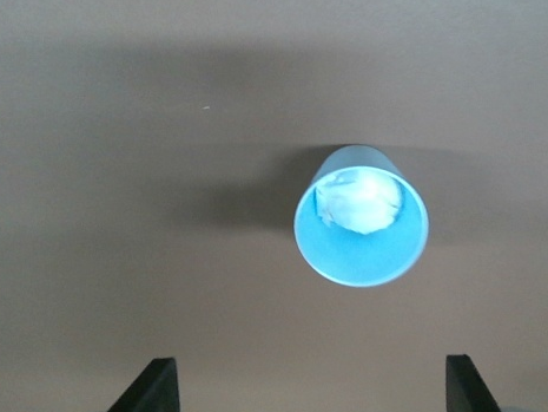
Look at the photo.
Seen from the hand camera, aiming at the paler cup at (361, 215) calls for a shift up.
The forward distance from the fingertips along the tool axis to the paler cup at (361, 215) is 14.8 centimetres.
The lateral shift required before the jaws line up with the paler cup at (361, 215) is 2.4 centimetres to the right.
